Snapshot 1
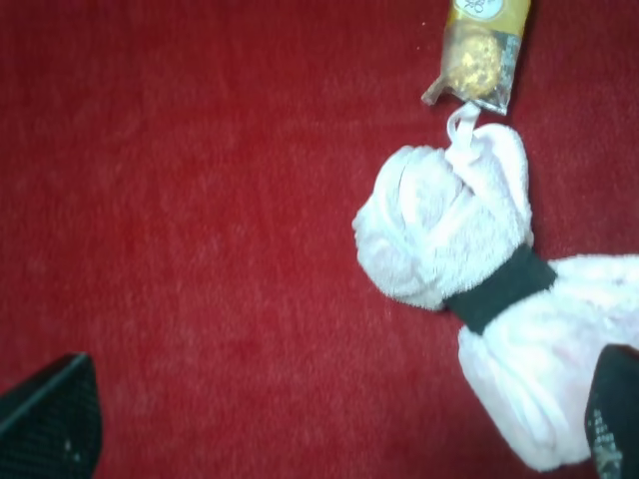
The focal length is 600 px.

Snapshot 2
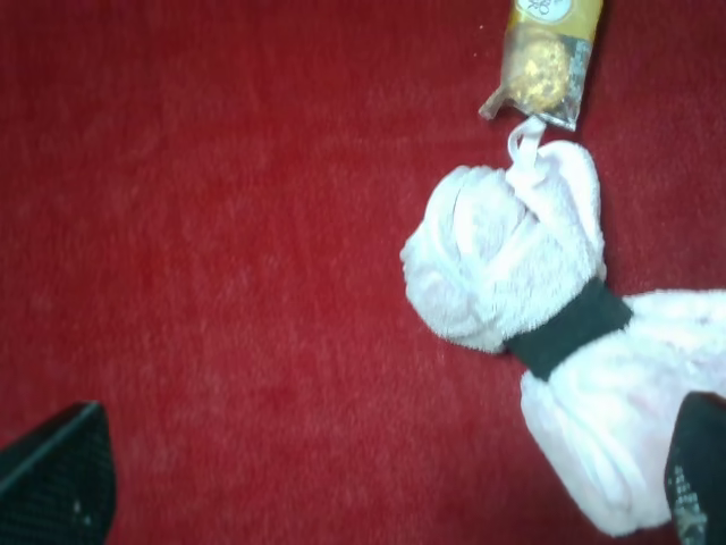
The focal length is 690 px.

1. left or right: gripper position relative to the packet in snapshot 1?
left
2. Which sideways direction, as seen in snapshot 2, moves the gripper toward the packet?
right
